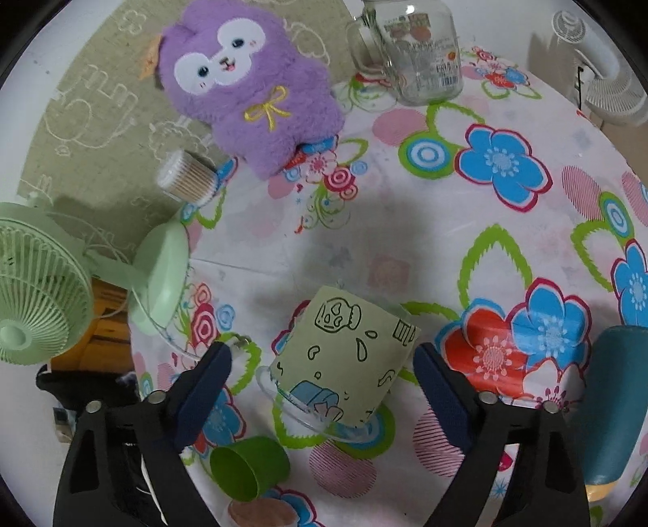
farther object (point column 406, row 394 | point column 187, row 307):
Point column 187, row 307.
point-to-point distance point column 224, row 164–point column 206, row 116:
13.0 cm.
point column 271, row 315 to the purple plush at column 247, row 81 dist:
20.7 cm.
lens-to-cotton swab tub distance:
25.5 cm.
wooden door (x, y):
No wooden door in view.
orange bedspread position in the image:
Orange bedspread not found.
